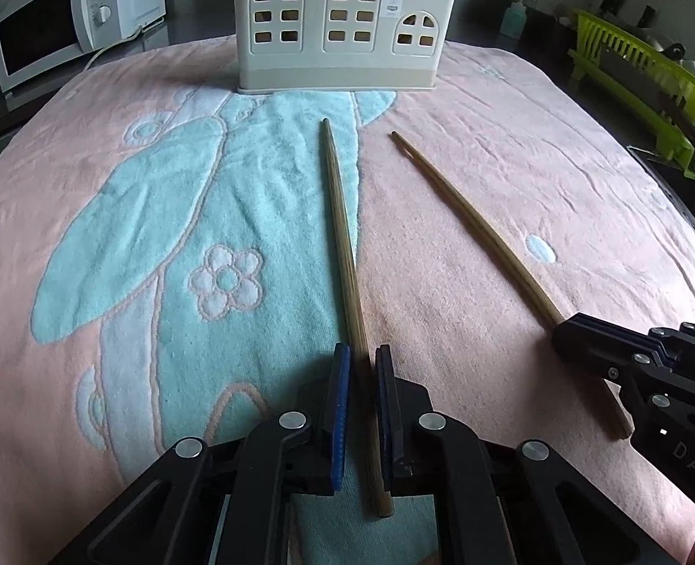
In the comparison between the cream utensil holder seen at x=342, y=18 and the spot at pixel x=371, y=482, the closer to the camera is the spot at pixel x=371, y=482.
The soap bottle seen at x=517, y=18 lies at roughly 26.5 inches from the camera.
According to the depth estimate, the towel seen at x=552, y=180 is 8.7 inches from the camera.
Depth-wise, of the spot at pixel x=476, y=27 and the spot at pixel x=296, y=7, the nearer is the spot at pixel x=296, y=7.
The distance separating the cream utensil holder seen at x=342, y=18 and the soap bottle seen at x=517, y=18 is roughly 34.7 inches.
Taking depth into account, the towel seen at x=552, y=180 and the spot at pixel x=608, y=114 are 17.9 inches apart.
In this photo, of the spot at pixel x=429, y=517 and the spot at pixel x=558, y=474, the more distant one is the spot at pixel x=429, y=517.
